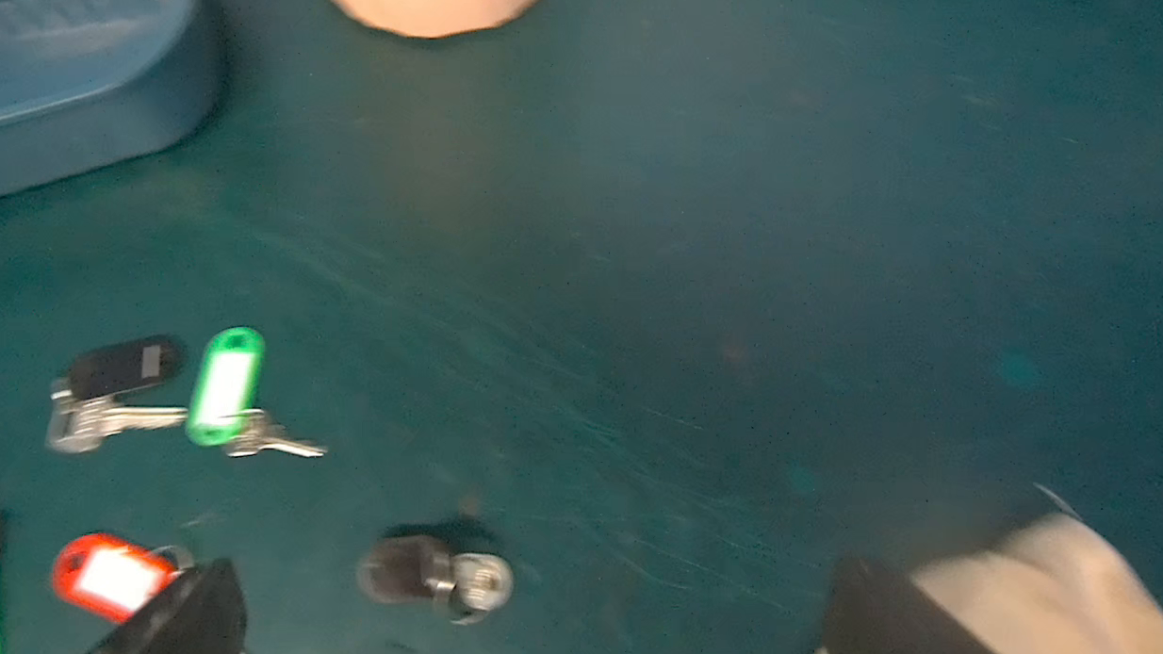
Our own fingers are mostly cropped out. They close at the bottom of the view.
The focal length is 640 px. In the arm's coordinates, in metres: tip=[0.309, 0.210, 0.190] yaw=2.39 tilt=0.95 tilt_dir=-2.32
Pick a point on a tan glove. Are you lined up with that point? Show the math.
Tan glove: pixel (1037, 645)
Where the gripper would land if it went straight down: (526, 624)
Offset right in the picture ≈ 0.196 m
Offset up in the picture ≈ -0.005 m
Picture right, in the arm's axes = (cos(yaw), sin(yaw)) = (cos(2.39), sin(2.39)) = (-0.731, 0.683)
Picture up, in the arm's axes = (-sin(yaw), cos(yaw)) = (-0.683, -0.731)
Move = offset right × picture right + offset up × picture up = 0.196 × (-0.731, 0.683) + (-0.005) × (-0.683, -0.731) = (-0.140, 0.138) m
New position = tip + move = (0.309, 0.210) + (-0.140, 0.138) = (0.169, 0.348) m
Distance to move = √((-0.140)² + 0.138²) = 0.197 m
Lined up (within 0.02 m)? 0.197 ≥ 0.02, so no
